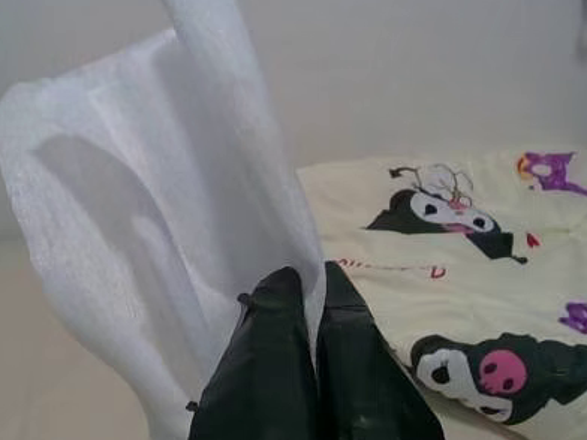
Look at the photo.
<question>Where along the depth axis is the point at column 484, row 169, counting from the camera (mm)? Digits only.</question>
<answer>998</answer>
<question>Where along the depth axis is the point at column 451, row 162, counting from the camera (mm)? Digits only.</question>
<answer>1001</answer>
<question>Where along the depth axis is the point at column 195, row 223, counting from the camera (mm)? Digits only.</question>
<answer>119</answer>
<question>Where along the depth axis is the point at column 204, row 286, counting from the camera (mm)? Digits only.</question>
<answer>119</answer>
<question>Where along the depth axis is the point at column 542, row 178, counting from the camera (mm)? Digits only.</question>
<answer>989</answer>
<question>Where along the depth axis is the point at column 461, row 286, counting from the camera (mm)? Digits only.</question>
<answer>721</answer>
